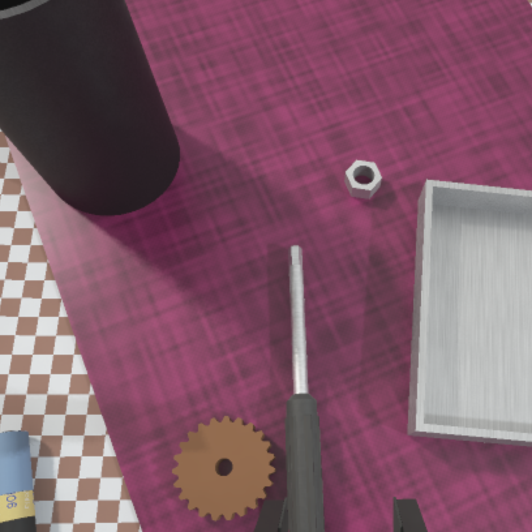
In the gripper's own coordinates, how far up or down is the nut from its approach axis?
Up 5 inches
how far to strafe and how far to raise or lower to aim at the tray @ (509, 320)
Right 3 inches and up 2 inches
Could you work out how far sideways the hand must move to line up with the gear?
Left 2 inches
Operator question: how far should I jog the arm left/right and up/down to center on the mug?
Left 4 inches and up 5 inches
Given the gripper's current pointing direction, how far ahead of the fingertips is the screwdriver?
Roughly 2 inches
How big is the gap between the gripper tips and the battery?
Roughly 5 inches
Still short of the mug after the jaws advance 3 inches straight ahead? Reply YES or NO.
NO
